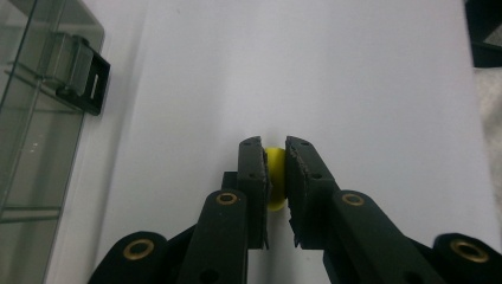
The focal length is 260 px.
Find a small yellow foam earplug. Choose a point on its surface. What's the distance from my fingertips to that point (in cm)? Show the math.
Where the fingertips would meet: at (273, 159), depth ≈ 11.4 cm
Small yellow foam earplug: at (276, 153), depth ≈ 10.1 cm
Forward = object depth - fingertip depth = 10.1 - 11.4 = -1.3 cm
Right of the fingertips ≈ 0.0 cm
Down from the fingertips ≈ -0.3 cm
Straight-line distance = √(forward² + right² + down²) = √((-1.3)² + 0.0² + (-0.3)²) = 1.3 cm
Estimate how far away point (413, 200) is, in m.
0.120
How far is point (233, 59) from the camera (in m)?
0.136
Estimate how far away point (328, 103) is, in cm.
13.0
